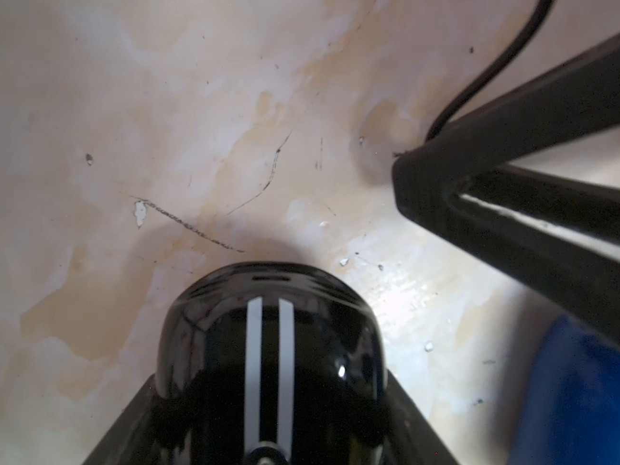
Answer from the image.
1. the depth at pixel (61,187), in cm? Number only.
8.5
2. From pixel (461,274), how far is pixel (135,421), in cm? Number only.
10.3
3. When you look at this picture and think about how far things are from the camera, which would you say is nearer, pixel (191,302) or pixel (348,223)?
pixel (191,302)
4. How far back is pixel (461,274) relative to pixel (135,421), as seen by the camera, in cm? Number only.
4.4
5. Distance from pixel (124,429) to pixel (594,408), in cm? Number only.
12.0
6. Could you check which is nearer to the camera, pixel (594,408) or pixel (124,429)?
pixel (124,429)
